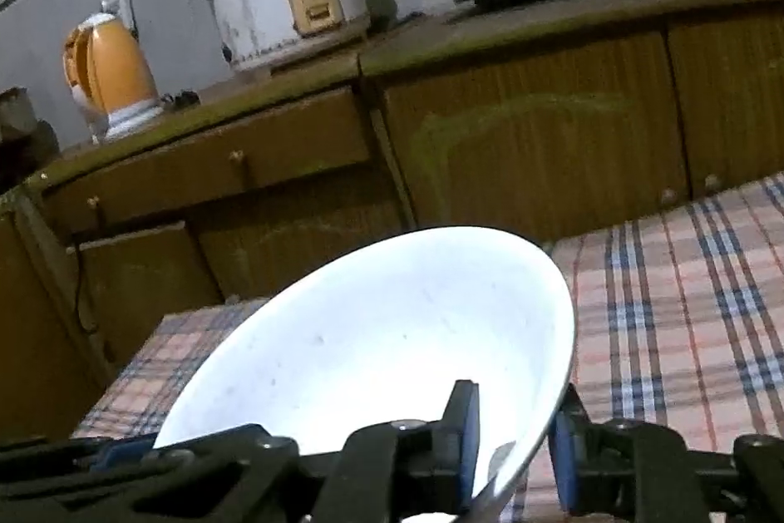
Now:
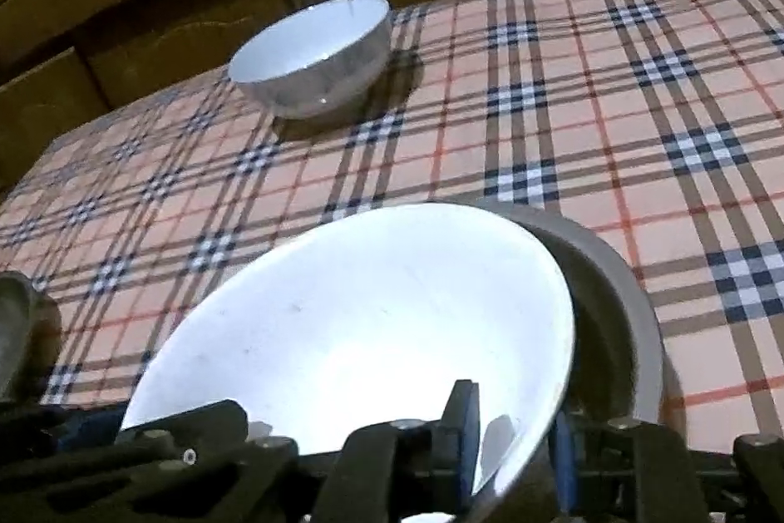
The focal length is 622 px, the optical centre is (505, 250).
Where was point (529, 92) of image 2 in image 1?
[649, 389]
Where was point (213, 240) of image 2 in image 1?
hidden
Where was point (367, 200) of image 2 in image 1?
hidden
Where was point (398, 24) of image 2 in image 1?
hidden
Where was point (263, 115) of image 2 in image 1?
hidden
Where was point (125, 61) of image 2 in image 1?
[236, 246]
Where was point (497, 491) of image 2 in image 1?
on the gripper
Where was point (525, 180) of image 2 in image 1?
hidden
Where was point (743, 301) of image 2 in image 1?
out of view
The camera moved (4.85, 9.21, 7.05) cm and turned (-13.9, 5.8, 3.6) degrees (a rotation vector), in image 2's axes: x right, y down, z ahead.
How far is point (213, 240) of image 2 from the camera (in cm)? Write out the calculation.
Same point in image 1: hidden, so can't triangulate
Estimated depth ≈ 36.6 cm
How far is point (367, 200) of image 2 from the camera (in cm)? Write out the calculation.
Same point in image 1: hidden, so can't triangulate
Estimated depth ≈ 35.4 cm
